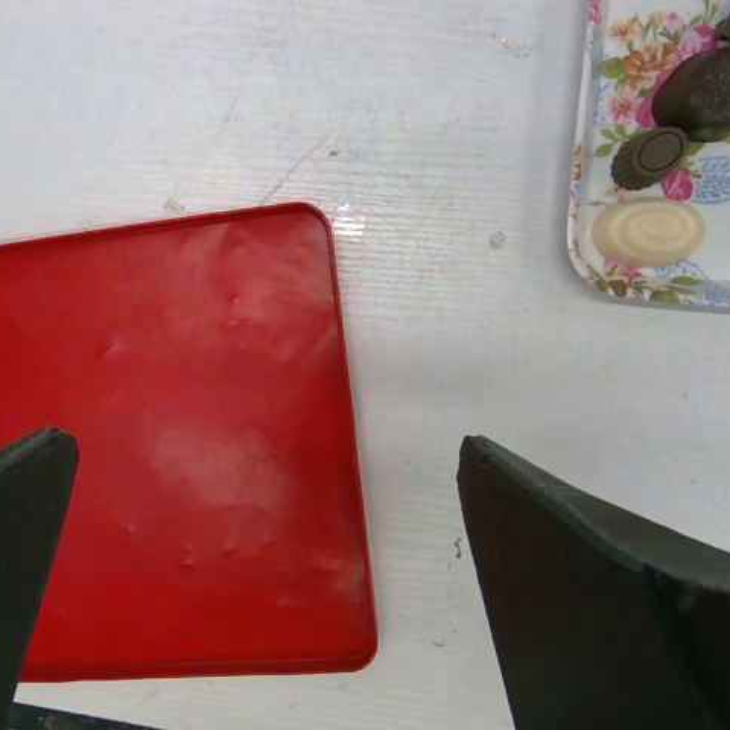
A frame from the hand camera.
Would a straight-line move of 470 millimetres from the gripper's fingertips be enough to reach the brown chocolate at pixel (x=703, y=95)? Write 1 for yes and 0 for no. 1
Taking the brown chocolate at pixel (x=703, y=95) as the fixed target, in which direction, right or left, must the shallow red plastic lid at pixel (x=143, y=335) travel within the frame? right
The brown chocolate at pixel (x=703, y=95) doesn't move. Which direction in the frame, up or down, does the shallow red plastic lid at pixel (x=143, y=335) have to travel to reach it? up
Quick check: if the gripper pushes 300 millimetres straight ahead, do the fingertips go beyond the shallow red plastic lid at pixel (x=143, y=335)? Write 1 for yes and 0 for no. 1
